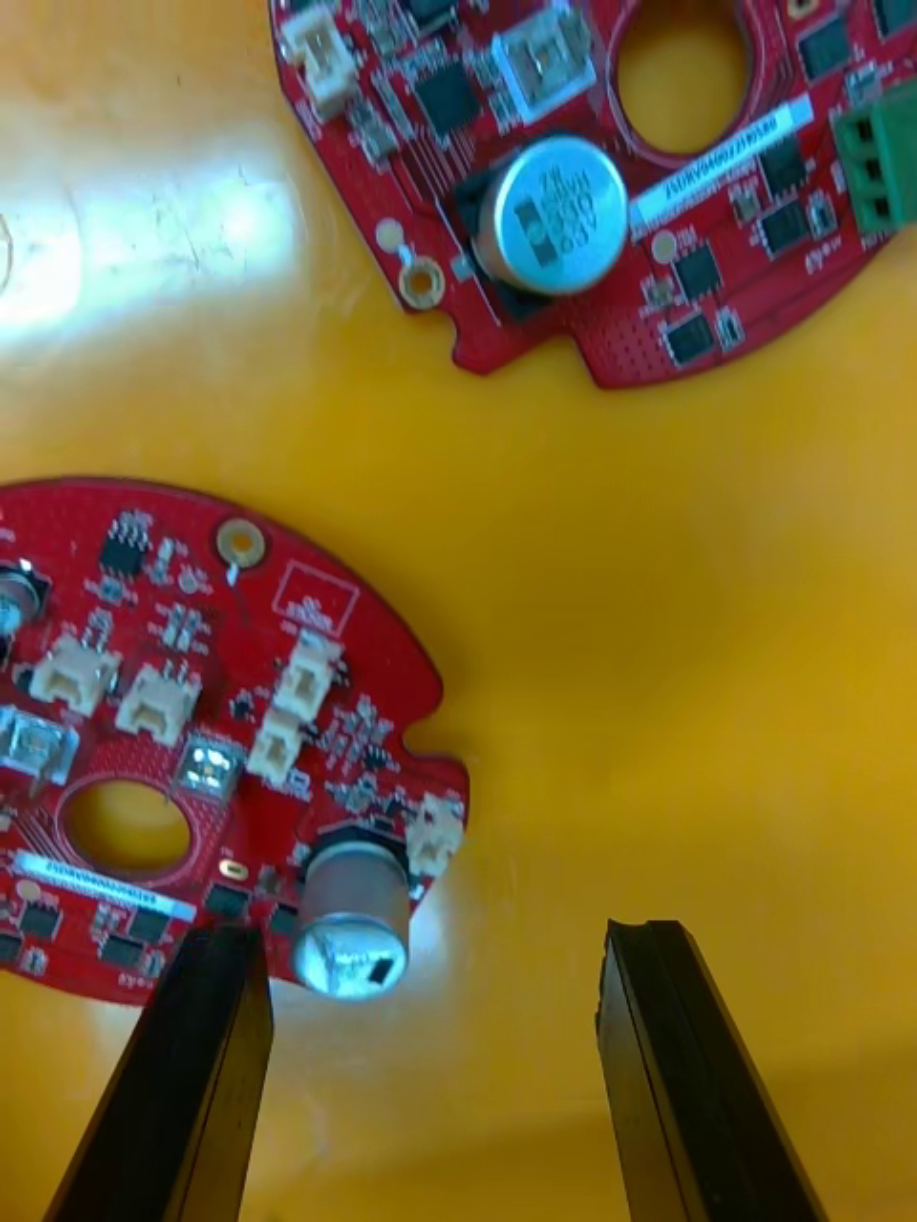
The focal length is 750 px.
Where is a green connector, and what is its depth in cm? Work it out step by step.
Position in the image: (877, 149)
Endpoints: (875, 100), (875, 231)
Apparent size = 231 − 100 = 131 px
Real size ≈ 1.6 cm
Depth = focal length × real size / apparent size = 750 × 1.6 / 131 = 9.2 cm
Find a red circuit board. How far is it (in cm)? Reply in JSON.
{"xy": [132, 575], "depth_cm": 9.6}
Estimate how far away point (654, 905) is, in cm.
13.4
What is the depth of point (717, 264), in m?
0.104
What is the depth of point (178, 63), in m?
0.093
